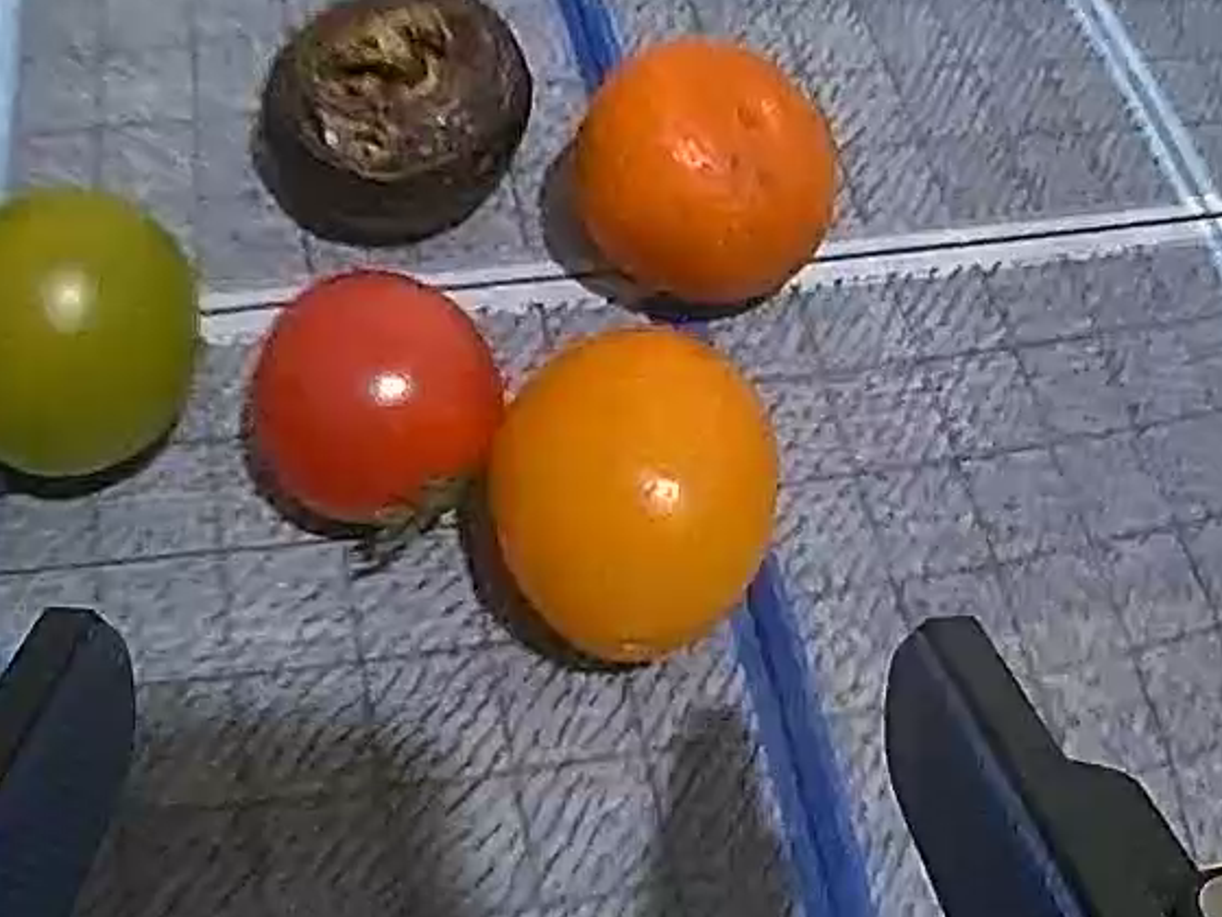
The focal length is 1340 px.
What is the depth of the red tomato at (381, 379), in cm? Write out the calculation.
Actual size ≈ 3.1 cm
Edge pixels: (325, 520), (420, 283)
Size in the image = √((420 - 325)² + (520 - 283)²) = 255 px
Distance = focal length × actual size / size in the image = 1340 × 3.1 / 255 = 16.3 cm
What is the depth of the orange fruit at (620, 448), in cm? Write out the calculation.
Actual size ≈ 3.7 cm
Edge pixels: (584, 338), (685, 640)
Size in the image = √((685 - 584)² + (640 - 338)²) = 318 px
Distance = focal length × actual size / size in the image = 1340 × 3.7 / 318 = 15.6 cm
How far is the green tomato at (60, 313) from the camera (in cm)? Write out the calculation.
Actual size ≈ 3.5 cm
Edge pixels: (39, 190), (89, 474)
Size in the image = √((89 - 39)² + (474 - 190)²) = 288 px
Distance = focal length × actual size / size in the image = 1340 × 3.5 / 288 = 16.3 cm
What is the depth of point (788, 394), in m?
0.188
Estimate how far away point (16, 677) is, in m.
0.095
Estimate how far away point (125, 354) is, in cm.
15.6
